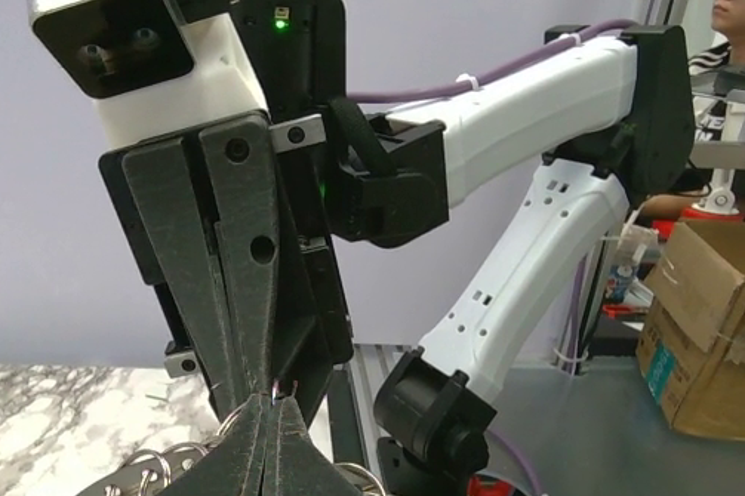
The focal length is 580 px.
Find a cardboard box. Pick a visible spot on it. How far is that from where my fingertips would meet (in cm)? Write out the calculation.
Where the fingertips would meet: pixel (273, 409), depth ≈ 14.9 cm
Cardboard box: pixel (704, 339), depth ≈ 59.4 cm
Ahead = object depth − fingertip depth = 59.4 − 14.9 = 44.5 cm
Right of the fingertips ≈ 42.6 cm
Down from the fingertips ≈ -1.5 cm
Total distance = √(ahead² + right² + down²) = √(44.5² + 42.6² + (-1.5)²) = 61.6 cm
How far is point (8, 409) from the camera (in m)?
0.652
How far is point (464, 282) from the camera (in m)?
0.765
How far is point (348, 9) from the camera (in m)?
0.599
